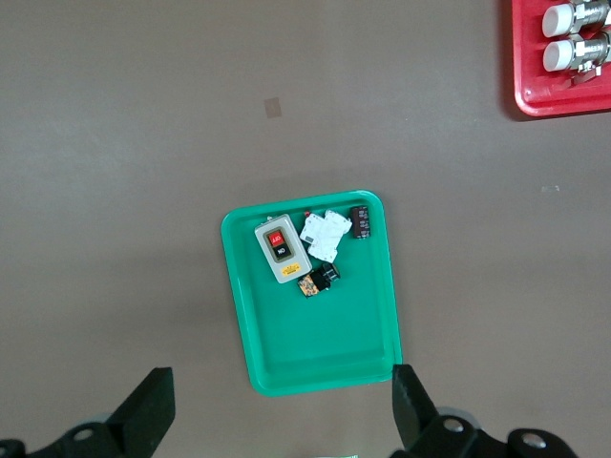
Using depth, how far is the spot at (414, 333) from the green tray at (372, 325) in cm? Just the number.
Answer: 7.7
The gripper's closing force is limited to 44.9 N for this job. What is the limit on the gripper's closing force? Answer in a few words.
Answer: 44.9 N
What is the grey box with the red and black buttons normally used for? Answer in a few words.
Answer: Switching equipment on and off
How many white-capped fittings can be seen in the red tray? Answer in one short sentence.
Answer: There are two white-capped fittings in view.
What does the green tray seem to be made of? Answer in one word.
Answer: Plastic
